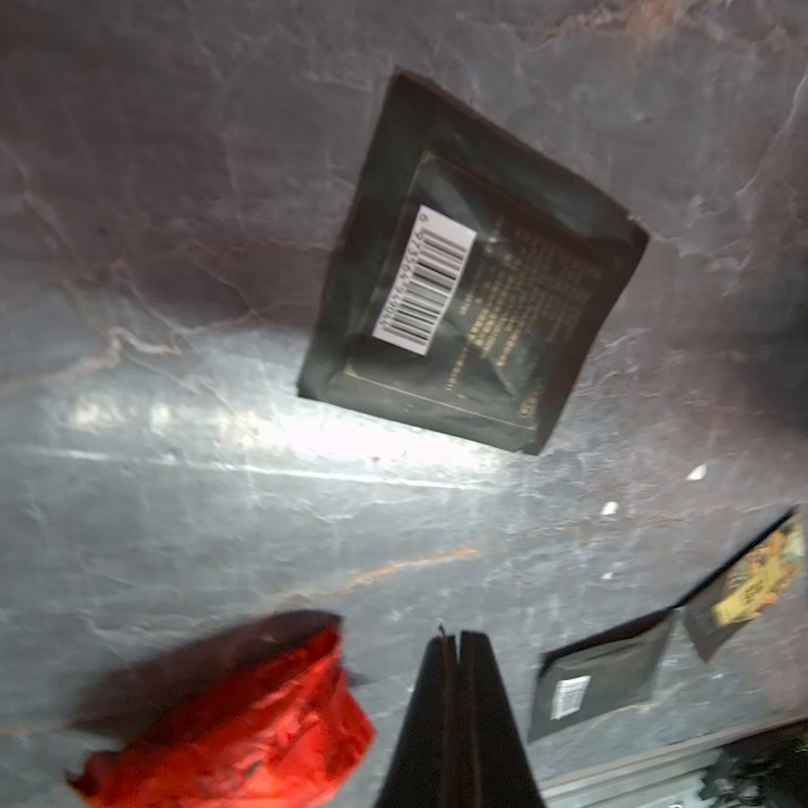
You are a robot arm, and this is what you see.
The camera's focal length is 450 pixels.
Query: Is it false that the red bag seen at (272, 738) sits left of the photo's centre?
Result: No.
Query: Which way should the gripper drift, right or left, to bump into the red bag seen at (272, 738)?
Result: Left.
